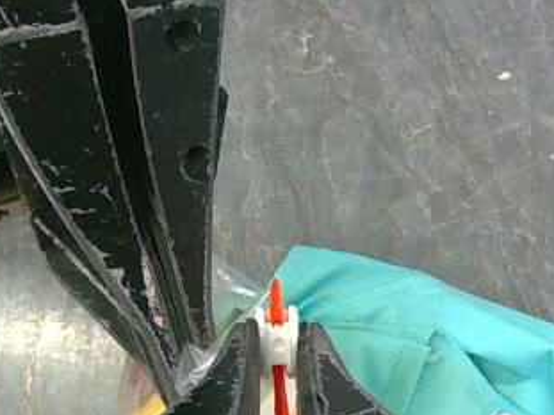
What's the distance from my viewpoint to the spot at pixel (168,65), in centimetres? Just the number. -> 15.1
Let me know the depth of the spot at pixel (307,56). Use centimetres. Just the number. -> 51.7
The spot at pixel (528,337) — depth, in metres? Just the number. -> 0.389
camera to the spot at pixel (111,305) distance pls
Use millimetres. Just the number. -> 201
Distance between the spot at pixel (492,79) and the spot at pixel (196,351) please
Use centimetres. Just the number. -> 40.3
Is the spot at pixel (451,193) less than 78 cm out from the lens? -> yes
